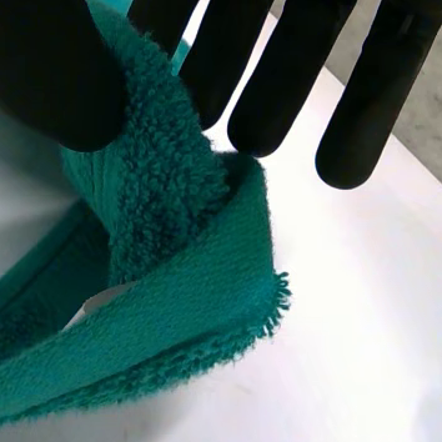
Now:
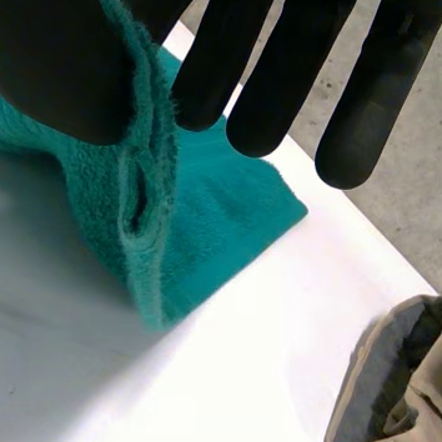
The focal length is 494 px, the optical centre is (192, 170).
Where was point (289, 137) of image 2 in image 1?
[410, 154]
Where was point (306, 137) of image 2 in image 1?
[430, 154]
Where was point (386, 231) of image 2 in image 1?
out of view
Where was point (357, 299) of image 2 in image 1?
out of view
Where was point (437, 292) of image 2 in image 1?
out of view
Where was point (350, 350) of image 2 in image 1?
out of view
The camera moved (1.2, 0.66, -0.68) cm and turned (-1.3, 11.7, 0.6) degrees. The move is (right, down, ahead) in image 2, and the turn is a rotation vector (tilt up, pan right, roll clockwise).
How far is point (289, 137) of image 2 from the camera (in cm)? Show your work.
Same point in image 1: (410, 154)
Lens distortion: small
With the camera's turn undone = (410, 154) rotated by (1.3, -11.7, -0.6) degrees = (298, 142)
Shift in x = 298 - 289 = 9 px, too small to triangulate
Estimated depth: about 61.7 cm
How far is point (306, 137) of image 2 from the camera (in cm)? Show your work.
Same point in image 1: (430, 154)
Lens distortion: small
With the camera's turn undone = (430, 154) rotated by (1.3, -11.7, -0.6) degrees = (315, 142)
Shift in x = 315 - 306 = 9 px, too small to triangulate
Estimated depth: about 62.5 cm
